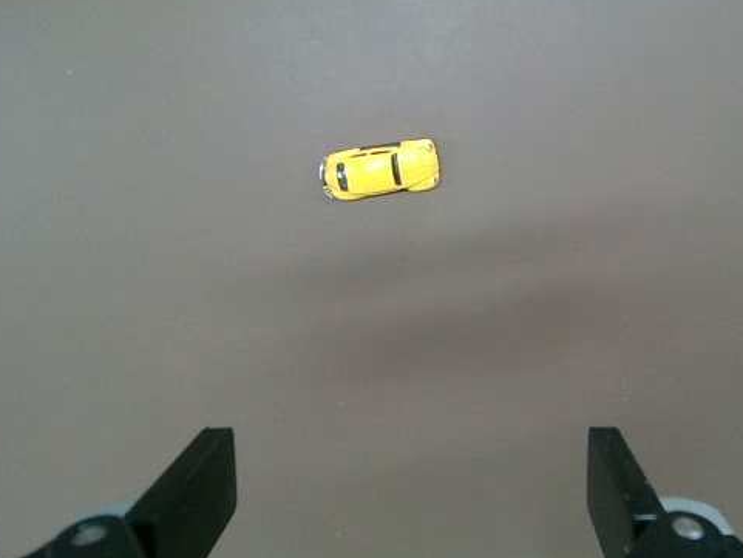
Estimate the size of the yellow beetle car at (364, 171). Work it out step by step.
Real span ≈ 11.0 cm
Endpoints: (320, 178), (438, 162)
Span in pixels = √((438 − 320)² + (178 − 162)²) = 119 px
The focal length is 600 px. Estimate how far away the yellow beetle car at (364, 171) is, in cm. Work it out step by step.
Depth = focal length × real span ÷ span in pixels = 600 × 11.0 ÷ 119 = 55.5 cm
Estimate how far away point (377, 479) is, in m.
0.63
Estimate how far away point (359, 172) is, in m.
0.54
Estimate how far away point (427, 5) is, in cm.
54.5
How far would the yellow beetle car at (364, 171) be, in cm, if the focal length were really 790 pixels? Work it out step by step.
Depth = focal length × real span ÷ span in pixels = 790 × 11.0 ÷ 119 = 73.0 cm
